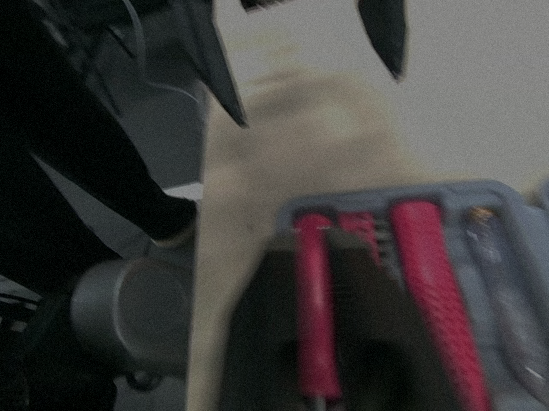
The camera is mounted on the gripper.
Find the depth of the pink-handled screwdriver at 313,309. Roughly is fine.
Its depth is about 70 millimeters.
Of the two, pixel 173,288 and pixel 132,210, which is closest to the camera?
That's pixel 173,288.
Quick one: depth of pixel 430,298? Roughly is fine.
The camera is 154 millimeters from pixel 430,298.
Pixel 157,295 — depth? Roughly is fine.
Depth: 314 millimeters.
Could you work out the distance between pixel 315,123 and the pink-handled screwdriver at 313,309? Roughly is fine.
That's roughly 212 millimeters.
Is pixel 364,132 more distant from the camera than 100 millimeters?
yep
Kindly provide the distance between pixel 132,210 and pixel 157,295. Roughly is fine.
Around 735 millimeters, point to point.
